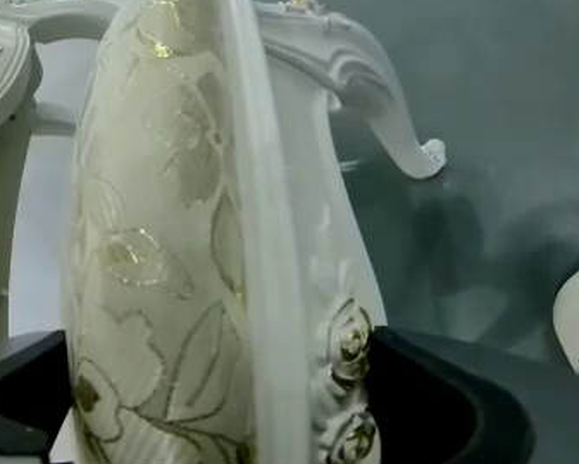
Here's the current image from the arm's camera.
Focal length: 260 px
Between the point at (0, 59) and the point at (9, 147), the more distant from the lens is the point at (9, 147).
The camera's distance to the point at (88, 33) comes out to 27.8 cm.
Relative to the camera, the point at (0, 16) sits at a depth of 15.2 cm.
The camera sees the point at (105, 11) at a depth of 27.2 cm.
The point at (66, 130) and the point at (68, 111) are 5.3 cm apart.
Measured from the camera, the point at (66, 130) is 47.7 cm away.
